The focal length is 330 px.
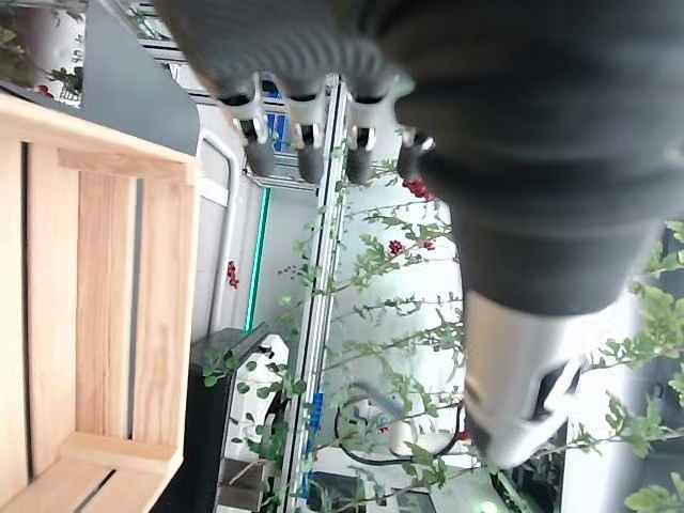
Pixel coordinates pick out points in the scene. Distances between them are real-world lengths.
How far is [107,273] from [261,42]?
376 mm

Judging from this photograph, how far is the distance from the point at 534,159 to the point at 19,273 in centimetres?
41.1

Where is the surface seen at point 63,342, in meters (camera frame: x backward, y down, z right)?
(-0.357, 0.070, -0.304)

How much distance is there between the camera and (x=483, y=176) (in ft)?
0.204

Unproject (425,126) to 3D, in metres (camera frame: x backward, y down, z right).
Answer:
(-0.068, -0.030, 0.015)

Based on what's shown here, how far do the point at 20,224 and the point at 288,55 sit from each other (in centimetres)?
34.8

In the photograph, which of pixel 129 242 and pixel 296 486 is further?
pixel 296 486

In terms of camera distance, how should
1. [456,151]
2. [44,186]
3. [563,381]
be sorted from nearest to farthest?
[456,151] → [563,381] → [44,186]

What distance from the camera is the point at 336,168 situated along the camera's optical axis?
0.858 metres

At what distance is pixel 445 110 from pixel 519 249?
0.030 metres

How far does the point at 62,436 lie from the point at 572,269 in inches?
19.97

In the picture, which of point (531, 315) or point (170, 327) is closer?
point (531, 315)

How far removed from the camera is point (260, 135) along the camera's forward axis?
0.156m

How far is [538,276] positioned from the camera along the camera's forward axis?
0.067 m

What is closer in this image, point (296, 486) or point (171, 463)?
point (171, 463)

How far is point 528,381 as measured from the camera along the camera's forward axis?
3.33 inches

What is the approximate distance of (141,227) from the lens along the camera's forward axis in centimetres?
35.8

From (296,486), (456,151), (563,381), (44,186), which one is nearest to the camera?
(456,151)

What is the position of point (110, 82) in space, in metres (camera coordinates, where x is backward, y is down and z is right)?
(-0.418, -0.243, -0.298)

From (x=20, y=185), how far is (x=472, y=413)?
39.8 cm

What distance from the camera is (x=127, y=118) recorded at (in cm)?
45.7

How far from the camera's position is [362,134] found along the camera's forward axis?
157 millimetres

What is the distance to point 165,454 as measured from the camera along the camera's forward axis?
37.8cm
